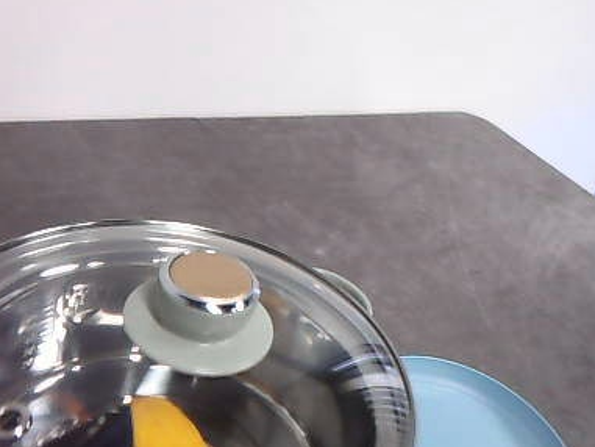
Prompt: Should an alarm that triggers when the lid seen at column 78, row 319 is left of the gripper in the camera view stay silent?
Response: no

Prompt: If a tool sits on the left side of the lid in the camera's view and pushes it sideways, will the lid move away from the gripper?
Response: no

